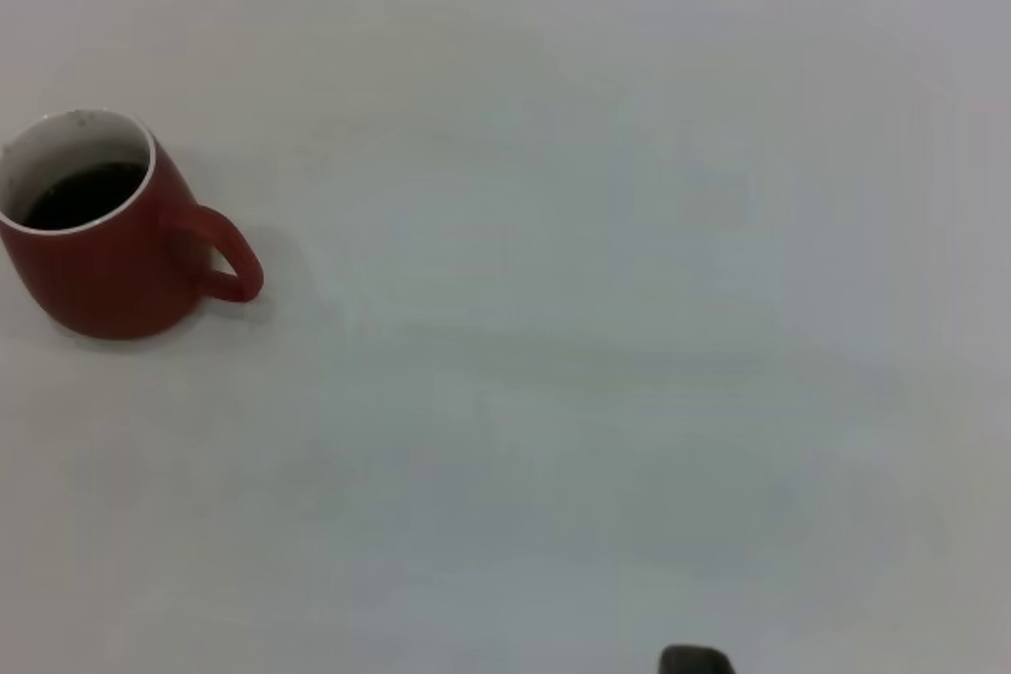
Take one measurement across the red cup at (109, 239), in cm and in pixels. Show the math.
True size ~ 10.0 cm
Opposite edges: (39, 302), (180, 176)
Size in pixels = sqrt((180 - 39)**2 + (302 - 176)**2) = 189 px
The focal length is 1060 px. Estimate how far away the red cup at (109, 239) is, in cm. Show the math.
Depth = focal length * true size / size in pixels = 1060 * 10.0 / 189 = 56.1 cm
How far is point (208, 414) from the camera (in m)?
0.546
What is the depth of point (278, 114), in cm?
65.1
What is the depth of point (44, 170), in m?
0.541
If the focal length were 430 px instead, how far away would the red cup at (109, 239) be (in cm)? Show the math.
Depth = focal length * true size / size in pixels = 430 * 10.0 / 189 = 22.8 cm
